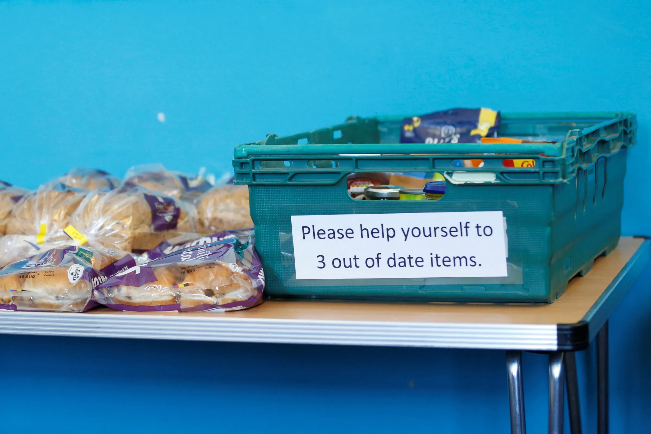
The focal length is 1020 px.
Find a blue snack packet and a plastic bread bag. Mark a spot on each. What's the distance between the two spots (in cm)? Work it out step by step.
Blue snack packet: pixel (451, 126), depth ≈ 164.3 cm
Plastic bread bag: pixel (191, 281), depth ≈ 129.4 cm
Difference in the image plane ≈ 43.5 cm
Depth difference = 164.3 − 129.4 = 34.9 cm
Total distance = √(difference in the image plane² + depth difference²) = √(43.5² + 34.9²) = 55.8 cm
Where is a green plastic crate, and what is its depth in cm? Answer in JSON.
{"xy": [526, 197], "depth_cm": 121.8}
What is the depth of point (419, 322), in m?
1.197
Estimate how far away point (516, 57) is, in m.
1.701
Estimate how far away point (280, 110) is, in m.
1.836
